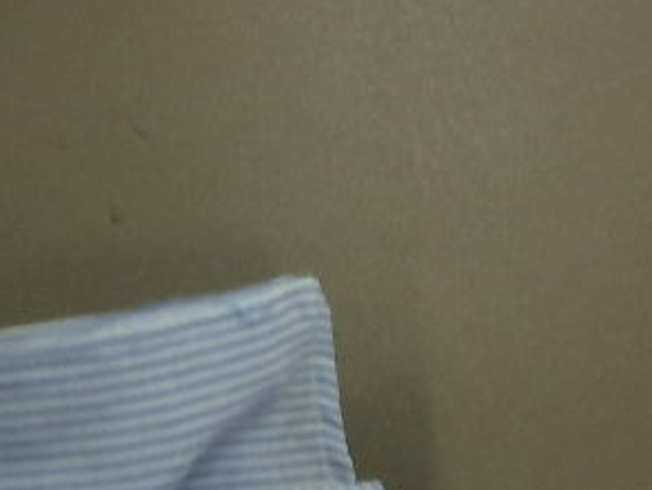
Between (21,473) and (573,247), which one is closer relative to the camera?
(21,473)

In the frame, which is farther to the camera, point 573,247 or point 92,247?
point 573,247

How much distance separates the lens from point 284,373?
0.670 feet

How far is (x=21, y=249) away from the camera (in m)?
0.218

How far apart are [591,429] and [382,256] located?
59 millimetres

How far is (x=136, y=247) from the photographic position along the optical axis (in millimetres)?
223

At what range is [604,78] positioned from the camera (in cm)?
25.8

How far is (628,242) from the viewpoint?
0.801ft

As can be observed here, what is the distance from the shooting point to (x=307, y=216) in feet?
0.762

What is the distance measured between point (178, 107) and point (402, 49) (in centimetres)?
5.8

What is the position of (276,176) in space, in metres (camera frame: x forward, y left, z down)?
(0.234, 0.011, -0.016)

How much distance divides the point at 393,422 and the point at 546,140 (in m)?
0.079

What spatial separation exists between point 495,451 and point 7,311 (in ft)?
0.352

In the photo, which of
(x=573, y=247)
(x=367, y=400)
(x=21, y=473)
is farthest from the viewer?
(x=573, y=247)

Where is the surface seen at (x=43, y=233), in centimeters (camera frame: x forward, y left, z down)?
(22.0, 6.1, -0.2)

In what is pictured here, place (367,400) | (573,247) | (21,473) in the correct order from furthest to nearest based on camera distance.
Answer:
1. (573,247)
2. (367,400)
3. (21,473)

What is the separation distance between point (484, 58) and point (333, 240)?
0.063m

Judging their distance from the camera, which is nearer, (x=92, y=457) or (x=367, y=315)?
(x=92, y=457)

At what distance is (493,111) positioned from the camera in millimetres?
249

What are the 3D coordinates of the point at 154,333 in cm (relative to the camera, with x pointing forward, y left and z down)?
(19.4, 3.3, 1.7)

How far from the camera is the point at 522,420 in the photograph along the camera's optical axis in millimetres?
225

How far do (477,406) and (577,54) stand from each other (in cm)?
9.5

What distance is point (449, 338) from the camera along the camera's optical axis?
0.750 feet
